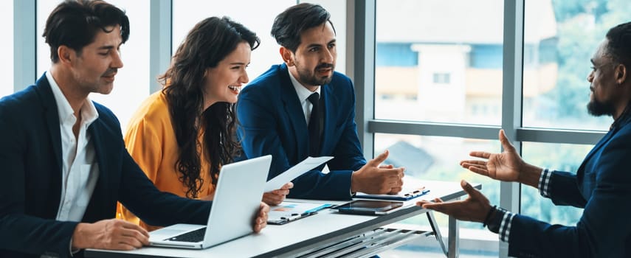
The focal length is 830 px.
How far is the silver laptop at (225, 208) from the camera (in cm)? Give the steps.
Opposite edges: (168, 247), (270, 155)
True span ~ 40.4 cm
Span in pixels = sqrt((270 - 168)**2 + (247 - 155)**2) = 137 px
Distance = focal length * true span / span in pixels = 830 * 40.4 / 137 = 244.8 cm
